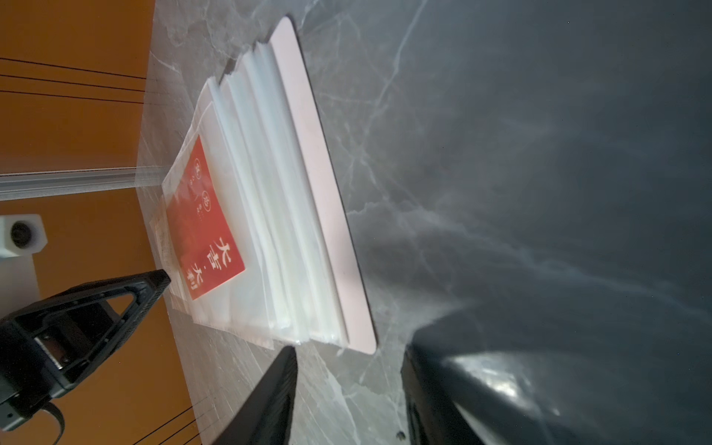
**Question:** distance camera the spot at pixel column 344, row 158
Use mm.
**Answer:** 104mm.

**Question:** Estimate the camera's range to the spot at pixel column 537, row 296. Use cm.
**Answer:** 6.4cm.

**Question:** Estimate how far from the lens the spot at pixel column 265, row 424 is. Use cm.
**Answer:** 6.4cm.

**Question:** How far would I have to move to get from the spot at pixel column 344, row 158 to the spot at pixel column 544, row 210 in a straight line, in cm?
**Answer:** 6.9cm.

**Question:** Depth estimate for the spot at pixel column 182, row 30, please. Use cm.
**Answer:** 21.1cm.

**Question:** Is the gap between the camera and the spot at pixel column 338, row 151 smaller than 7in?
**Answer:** Yes.

